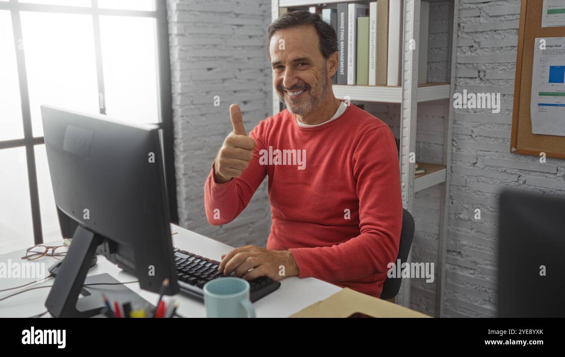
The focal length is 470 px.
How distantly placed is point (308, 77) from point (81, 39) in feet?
4.22

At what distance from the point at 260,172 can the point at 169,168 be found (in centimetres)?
108

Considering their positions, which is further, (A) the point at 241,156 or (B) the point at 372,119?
(B) the point at 372,119

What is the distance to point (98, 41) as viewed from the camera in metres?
2.33

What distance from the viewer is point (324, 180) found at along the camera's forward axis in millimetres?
1530

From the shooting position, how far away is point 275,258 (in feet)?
3.83

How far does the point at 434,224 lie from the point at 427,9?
101cm

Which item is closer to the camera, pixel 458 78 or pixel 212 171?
pixel 212 171

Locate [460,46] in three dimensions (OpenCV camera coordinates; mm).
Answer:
(792, -588, 2092)

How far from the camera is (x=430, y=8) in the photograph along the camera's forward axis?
7.09ft

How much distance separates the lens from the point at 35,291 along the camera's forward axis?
1.15 metres

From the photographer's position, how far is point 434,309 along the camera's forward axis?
2398mm

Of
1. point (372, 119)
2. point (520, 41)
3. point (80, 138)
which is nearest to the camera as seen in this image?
point (80, 138)

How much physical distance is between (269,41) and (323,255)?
854mm

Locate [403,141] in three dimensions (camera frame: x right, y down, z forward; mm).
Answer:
(502, -155, 1944)

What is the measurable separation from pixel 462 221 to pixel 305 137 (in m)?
1.03

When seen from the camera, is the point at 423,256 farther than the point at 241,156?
Yes

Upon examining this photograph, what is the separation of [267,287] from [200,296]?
15 cm

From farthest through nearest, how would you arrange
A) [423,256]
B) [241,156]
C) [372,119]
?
[423,256] → [372,119] → [241,156]

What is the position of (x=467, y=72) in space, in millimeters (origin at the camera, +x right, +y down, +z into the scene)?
(823, -472, 2094)

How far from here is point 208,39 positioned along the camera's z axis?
2.58 metres

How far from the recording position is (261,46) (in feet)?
9.39

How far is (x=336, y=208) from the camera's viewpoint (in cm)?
150
